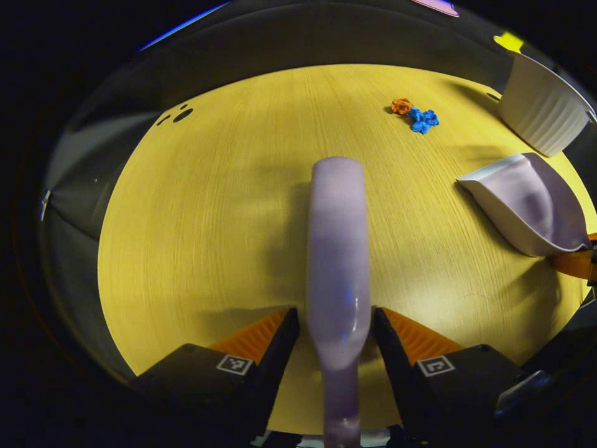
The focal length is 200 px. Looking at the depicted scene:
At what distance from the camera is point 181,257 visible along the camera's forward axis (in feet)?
0.621

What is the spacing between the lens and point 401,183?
0.175m

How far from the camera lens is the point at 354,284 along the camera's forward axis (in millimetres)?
104

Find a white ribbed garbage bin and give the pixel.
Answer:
[542,115]

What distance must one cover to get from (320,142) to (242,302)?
0.207 m

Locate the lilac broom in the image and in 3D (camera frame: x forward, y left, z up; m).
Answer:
[337, 249], at (0.111, -0.022, -0.016)

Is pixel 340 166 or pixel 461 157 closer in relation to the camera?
pixel 340 166

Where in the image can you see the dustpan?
(527,202)

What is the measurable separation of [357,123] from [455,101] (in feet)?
0.853

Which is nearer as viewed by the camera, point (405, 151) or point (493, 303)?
point (493, 303)

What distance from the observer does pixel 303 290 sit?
0.502 feet

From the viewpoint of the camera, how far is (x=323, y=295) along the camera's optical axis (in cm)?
10.5

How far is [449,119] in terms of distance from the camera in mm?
205

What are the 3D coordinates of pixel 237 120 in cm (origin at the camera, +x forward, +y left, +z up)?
(27.0, 10.5, 18.6)

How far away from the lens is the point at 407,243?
15.1 cm

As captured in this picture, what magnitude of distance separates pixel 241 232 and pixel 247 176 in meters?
0.074

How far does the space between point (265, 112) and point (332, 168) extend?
0.221 meters

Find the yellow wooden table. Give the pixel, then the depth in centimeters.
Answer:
(216, 218), 19.8 centimeters

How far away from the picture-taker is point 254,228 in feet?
0.606

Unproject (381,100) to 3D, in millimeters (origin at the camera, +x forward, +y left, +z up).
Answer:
(240, -121, 227)

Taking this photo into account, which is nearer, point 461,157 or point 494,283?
point 494,283
